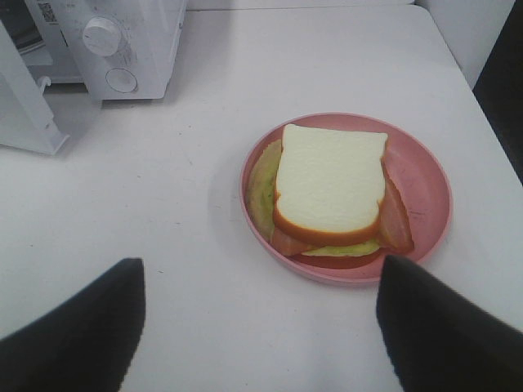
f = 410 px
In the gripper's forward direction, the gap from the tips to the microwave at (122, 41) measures 0.382 m.
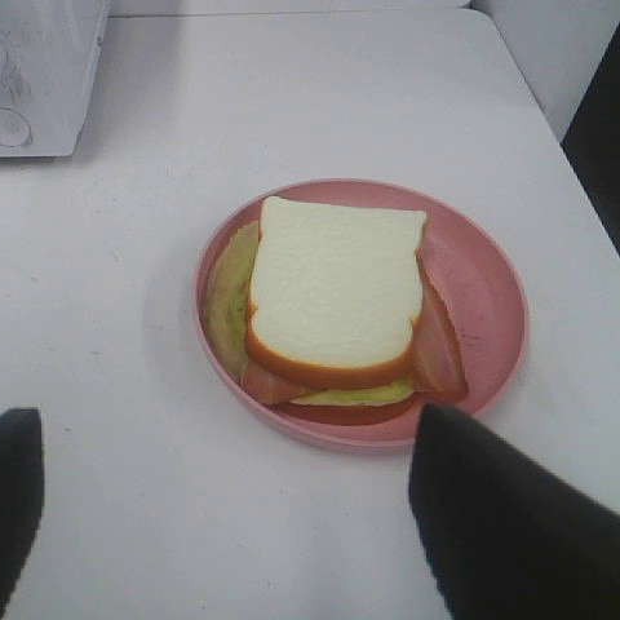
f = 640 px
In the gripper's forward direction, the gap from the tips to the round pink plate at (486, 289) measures 0.295 m.
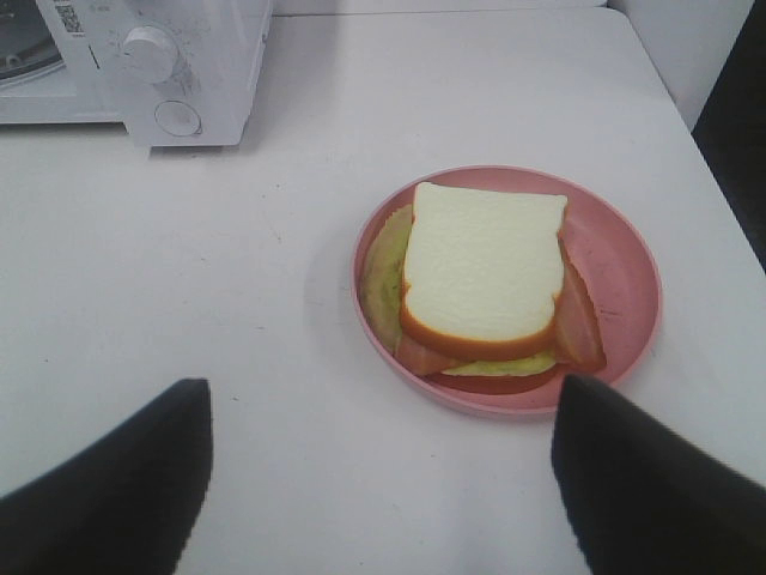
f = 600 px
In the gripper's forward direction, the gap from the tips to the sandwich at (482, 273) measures 0.248 m.
